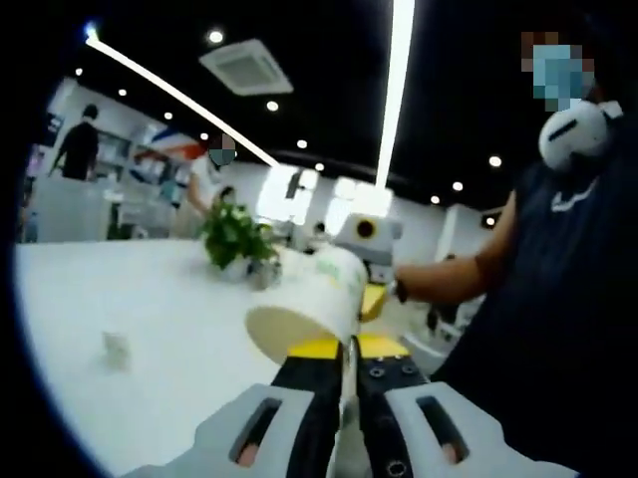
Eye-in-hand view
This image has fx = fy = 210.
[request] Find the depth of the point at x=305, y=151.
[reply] 5.14 metres
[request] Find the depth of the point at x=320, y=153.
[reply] 5.10 metres
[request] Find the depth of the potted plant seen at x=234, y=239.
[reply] 0.73 metres
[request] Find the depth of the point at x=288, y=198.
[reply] 2.32 metres
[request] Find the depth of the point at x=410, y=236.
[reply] 5.66 metres
